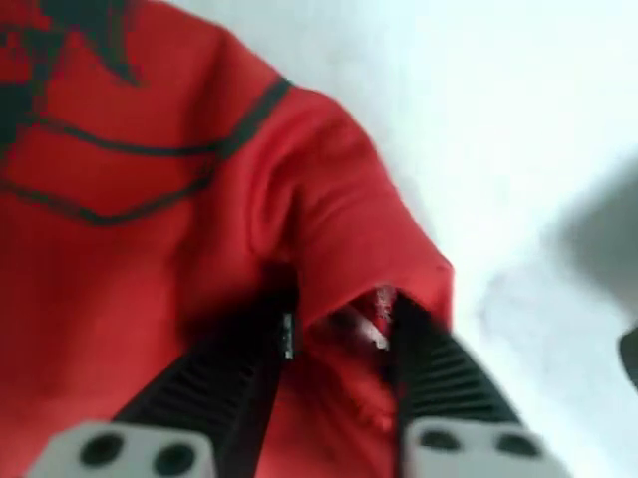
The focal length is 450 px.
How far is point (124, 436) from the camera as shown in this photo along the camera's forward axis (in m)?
0.074

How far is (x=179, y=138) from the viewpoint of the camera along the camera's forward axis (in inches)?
4.60

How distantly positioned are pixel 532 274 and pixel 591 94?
0.052 m

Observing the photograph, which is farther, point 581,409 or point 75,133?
point 581,409

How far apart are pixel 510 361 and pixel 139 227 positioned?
4.78 inches

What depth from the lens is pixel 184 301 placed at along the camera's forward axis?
0.424ft

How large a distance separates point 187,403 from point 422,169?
0.083m

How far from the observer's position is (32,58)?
0.109 metres

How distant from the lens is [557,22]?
114 mm

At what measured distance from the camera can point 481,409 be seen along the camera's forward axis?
84 mm

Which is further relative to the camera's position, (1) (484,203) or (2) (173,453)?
(1) (484,203)

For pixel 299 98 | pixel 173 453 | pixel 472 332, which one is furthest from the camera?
pixel 472 332

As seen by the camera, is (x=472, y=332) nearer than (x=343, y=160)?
No

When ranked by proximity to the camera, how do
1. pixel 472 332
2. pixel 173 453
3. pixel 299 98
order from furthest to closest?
pixel 472 332, pixel 299 98, pixel 173 453

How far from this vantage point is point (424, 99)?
0.120 m

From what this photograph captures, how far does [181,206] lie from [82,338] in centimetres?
4.8

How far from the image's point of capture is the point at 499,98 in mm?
120

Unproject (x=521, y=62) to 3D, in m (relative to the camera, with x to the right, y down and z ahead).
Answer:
(0.053, -0.044, 0.117)

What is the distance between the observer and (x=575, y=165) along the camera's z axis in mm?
126

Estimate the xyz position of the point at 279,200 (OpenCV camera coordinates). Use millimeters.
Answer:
(-9, -9, 119)

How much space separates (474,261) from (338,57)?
0.230ft

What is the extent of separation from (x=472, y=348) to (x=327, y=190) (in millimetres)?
73

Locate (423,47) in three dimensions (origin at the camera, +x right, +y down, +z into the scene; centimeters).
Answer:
(2.8, -4.7, 11.5)
